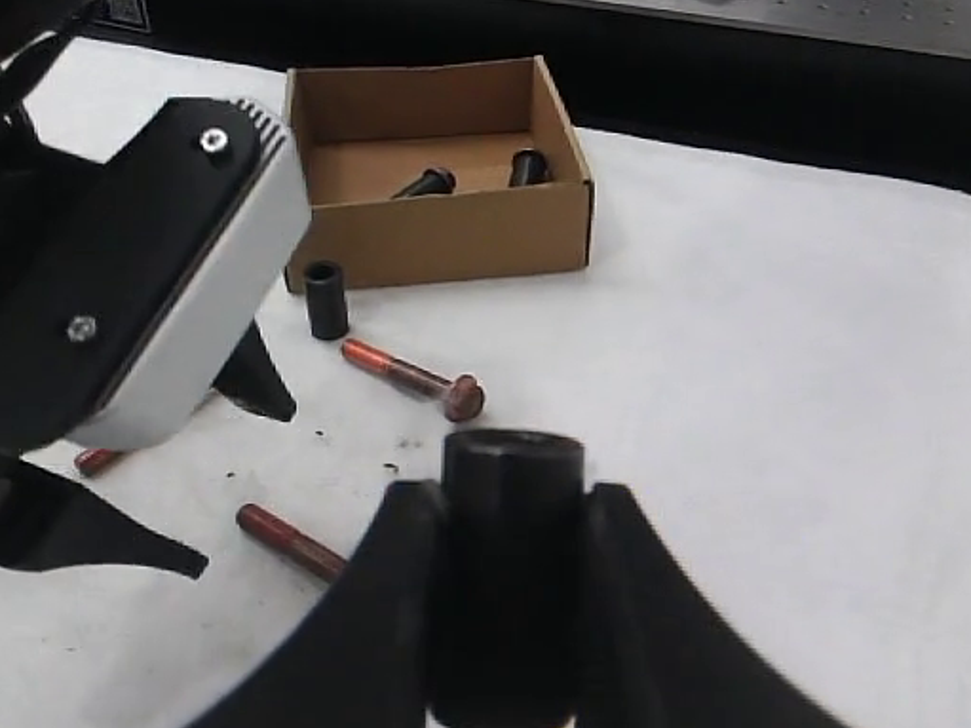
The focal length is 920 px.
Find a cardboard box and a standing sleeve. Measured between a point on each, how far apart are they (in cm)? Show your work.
Cardboard box: pixel (441, 238), depth ≈ 44.3 cm
Standing sleeve: pixel (327, 295), depth ≈ 41.0 cm
Difference in the image plane ≈ 5.6 cm
Depth difference = 44.3 − 41.0 = 3.3 cm
Straight-line distance = √(difference in the image plane² + depth difference²) = √(5.6² + 3.3²) = 6.5 cm
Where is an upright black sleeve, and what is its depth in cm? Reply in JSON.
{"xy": [510, 590], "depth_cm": 11.2}
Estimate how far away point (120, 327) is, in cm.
17.7
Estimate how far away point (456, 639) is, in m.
0.114
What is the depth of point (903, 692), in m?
0.295
